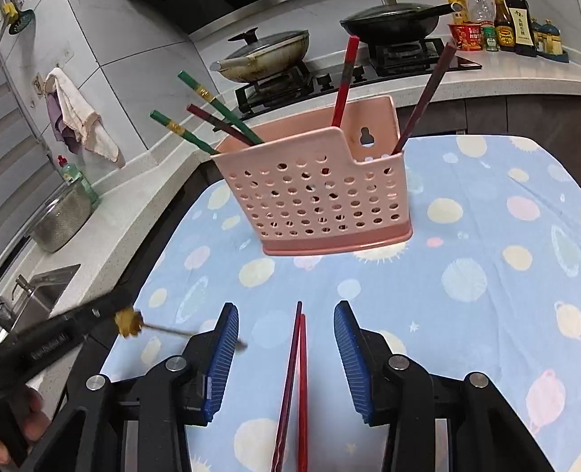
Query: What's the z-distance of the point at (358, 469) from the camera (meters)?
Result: 0.141 meters.
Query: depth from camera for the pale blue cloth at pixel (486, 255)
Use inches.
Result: Maybe 9.1 inches.
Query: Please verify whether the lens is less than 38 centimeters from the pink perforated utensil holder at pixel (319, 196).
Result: yep
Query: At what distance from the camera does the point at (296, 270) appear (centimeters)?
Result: Somewhere near 31.4 centimeters.
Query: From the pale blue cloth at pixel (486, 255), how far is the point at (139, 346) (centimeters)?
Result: ~41.6 centimeters
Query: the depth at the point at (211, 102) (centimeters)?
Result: Its depth is about 20.8 centimeters.
